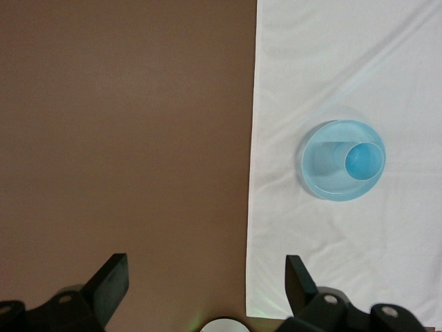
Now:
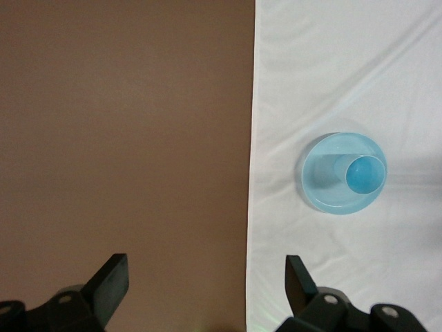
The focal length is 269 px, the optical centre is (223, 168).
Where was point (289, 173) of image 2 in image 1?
[289, 161]
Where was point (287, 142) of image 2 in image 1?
[288, 130]
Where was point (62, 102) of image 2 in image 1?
[65, 89]
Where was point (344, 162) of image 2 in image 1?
[343, 149]
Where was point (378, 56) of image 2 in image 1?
[378, 43]
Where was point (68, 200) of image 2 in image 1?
[71, 186]
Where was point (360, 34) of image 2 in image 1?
[361, 22]
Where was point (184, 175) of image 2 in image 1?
[186, 162]
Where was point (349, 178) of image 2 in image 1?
[348, 165]
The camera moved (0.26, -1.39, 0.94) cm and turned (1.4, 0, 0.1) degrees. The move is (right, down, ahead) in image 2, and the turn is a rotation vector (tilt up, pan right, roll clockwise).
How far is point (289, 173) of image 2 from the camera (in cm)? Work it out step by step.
Match in image 1: (289, 161)
Lens distortion: small
Corrected for the turn = (289, 161) rotated by (-1.4, 0, -0.1) degrees = (289, 167)
Parallax in y = 167 − 173 = -6 px, too small to triangulate
Depth by eye ≈ 59.6 cm
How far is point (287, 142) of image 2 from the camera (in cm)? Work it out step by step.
Match in image 1: (288, 130)
Lens distortion: small
Corrected for the turn = (288, 130) rotated by (-1.4, 0, -0.1) degrees = (288, 137)
Parallax in y = 137 − 142 = -5 px, too small to triangulate
Depth by eye ≈ 58.2 cm
